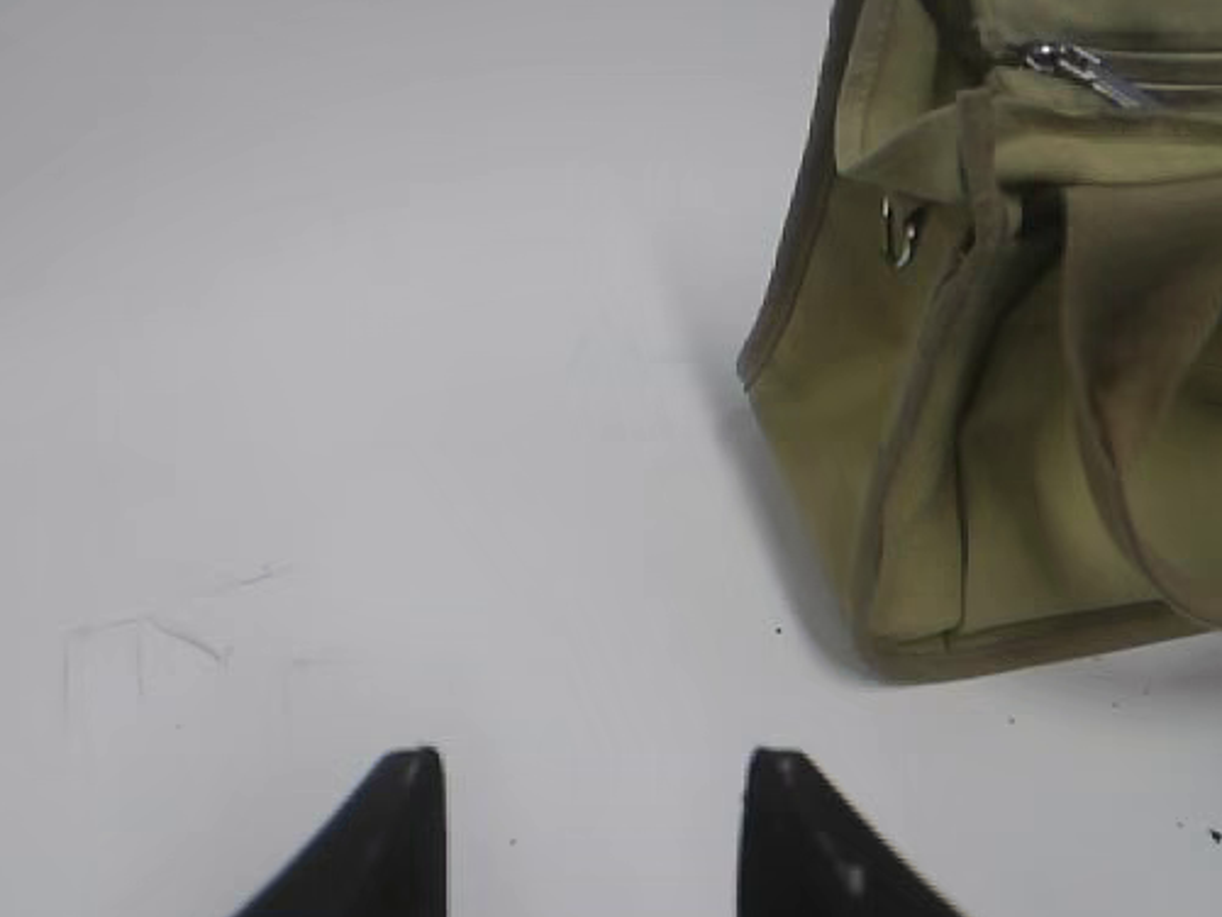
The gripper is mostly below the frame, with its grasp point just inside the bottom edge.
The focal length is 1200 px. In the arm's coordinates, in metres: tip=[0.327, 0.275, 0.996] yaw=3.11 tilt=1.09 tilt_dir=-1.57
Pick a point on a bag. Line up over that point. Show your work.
Bag: pixel (1052, 388)
Spot straight below the gripper: below the image
Gap right in the image ≈ 0.141 m
Gap up in the image ≈ 0.234 m
Image right, in the arm's axes = (cos(yaw), sin(yaw)) = (cos(3.11), sin(3.11)) = (-1.000, 0.032)
Image up, in the arm's axes = (-sin(yaw), cos(yaw)) = (-0.032, -1.000)
Move = gap right * image right + gap up * image up = 0.141 * (-1.000, 0.032) + 0.234 * (-0.032, -1.000) = (-0.148, -0.229) m
Target = tip + move = (0.327, 0.275) + (-0.148, -0.229) = (0.179, 0.046) m
Length of the move = sqrt((-0.148)^2 + (-0.229)^2) = 0.273 m
Lined up already (within 0.02 m)? 0.273 >= 0.02, so no
